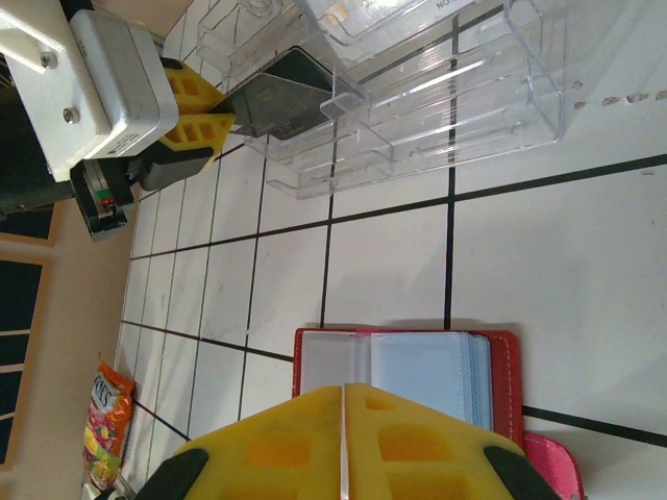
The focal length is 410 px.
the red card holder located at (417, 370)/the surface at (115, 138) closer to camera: the surface at (115, 138)
